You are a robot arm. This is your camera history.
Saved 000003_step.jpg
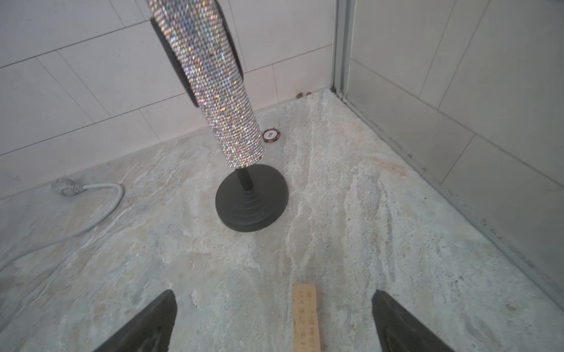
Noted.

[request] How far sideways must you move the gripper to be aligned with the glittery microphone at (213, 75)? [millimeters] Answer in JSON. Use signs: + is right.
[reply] {"right_mm": -42}
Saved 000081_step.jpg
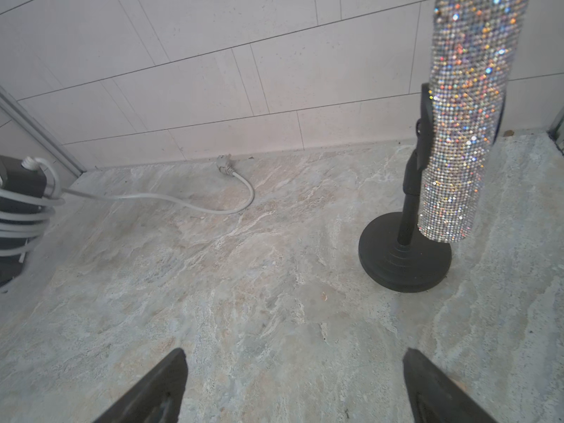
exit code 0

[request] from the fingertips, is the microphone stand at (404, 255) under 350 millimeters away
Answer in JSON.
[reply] {"answer": true}
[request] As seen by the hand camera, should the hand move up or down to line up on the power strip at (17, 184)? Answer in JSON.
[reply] {"answer": "up"}
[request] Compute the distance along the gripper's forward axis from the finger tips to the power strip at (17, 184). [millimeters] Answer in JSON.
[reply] {"answer_mm": 169}
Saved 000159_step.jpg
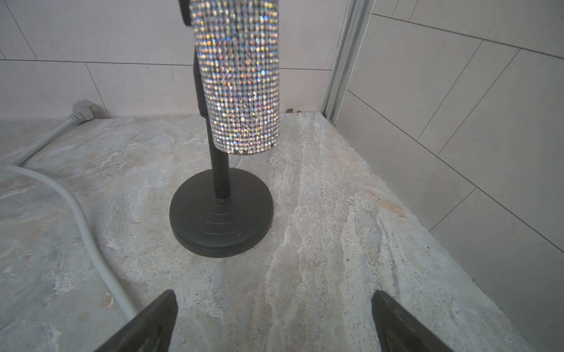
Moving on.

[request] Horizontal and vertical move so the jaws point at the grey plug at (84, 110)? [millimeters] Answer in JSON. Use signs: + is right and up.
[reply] {"right_mm": -317, "up_mm": 45}
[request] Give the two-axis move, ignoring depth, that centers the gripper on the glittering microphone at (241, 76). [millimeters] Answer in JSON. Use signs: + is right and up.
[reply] {"right_mm": -15, "up_mm": 89}
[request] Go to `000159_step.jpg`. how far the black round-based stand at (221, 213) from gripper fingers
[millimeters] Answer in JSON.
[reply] {"answer_mm": 124}
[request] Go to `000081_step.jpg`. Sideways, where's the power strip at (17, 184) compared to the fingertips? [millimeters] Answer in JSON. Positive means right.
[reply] {"right_mm": -288}
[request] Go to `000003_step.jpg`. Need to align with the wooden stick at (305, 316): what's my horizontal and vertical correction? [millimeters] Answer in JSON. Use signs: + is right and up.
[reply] {"right_mm": 29, "up_mm": -106}
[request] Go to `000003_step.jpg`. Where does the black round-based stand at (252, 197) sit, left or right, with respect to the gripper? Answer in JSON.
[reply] {"answer": "left"}
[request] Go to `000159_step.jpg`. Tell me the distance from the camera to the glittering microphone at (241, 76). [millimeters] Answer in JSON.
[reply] {"answer_mm": 85}
